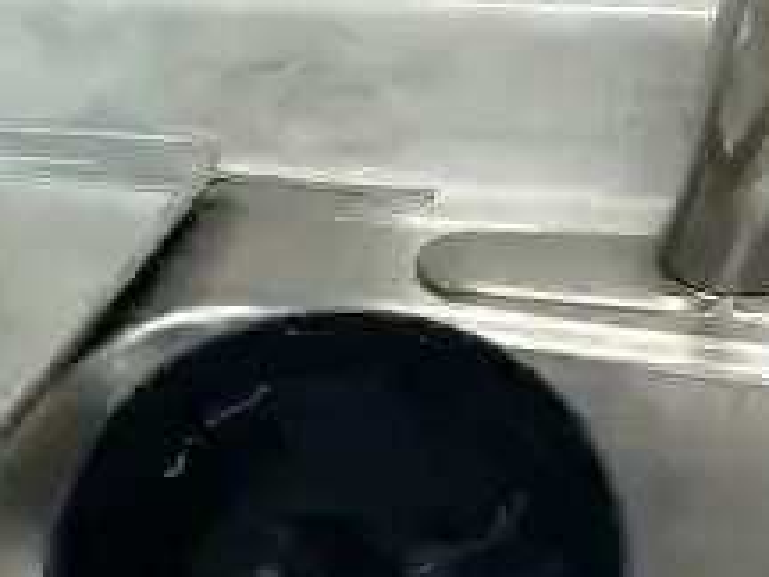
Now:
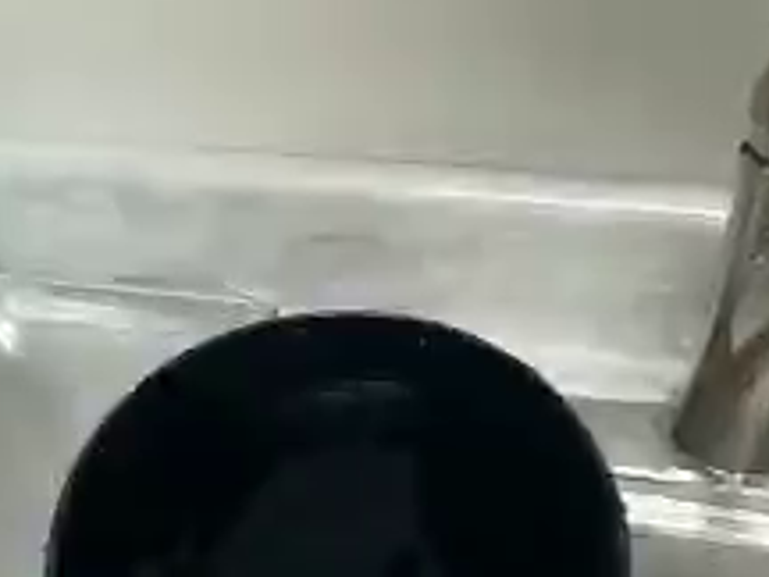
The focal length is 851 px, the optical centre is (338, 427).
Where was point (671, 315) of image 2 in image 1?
[655, 140]
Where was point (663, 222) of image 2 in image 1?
[648, 27]
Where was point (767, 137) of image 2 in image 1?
out of view
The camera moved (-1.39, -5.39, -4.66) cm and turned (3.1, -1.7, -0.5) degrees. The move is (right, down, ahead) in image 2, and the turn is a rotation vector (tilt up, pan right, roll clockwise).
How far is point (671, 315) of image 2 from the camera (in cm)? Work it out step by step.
Match in image 1: (655, 140)
Lens distortion: small
Corrected for the turn = (655, 140) rotated by (-3.1, 1.7, 0.5) degrees = (681, 190)
Shift in y = 190 - 315 = -125 px
Pixels from centre = 190 - 427 = -237 px
Depth = (focal length * move down - pixels from centre * move ahead) / shift = (851 * (-5.39) - (-237) * (-4.66)) / (-125) = (-4586.89 - 1104.42) / (-125) = -5691.31 / (-125) = 45.5 cm
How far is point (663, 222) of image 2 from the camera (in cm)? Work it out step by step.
Match in image 1: (648, 27)
Lens distortion: small
Corrected for the turn = (648, 27) rotated by (-3.1, 1.7, 0.5) degrees = (672, 81)
Shift in y = 81 - 222 = -141 px
Pixels from centre = 81 - 427 = -346 px
Depth = (focal length * move down - pixels from centre * move ahead) / shift = (851 * (-5.39) - (-346) * (-4.66)) / (-141) = (-4586.89 - 1612.36) / (-141) = -6199.25 / (-141) = 44.0 cm
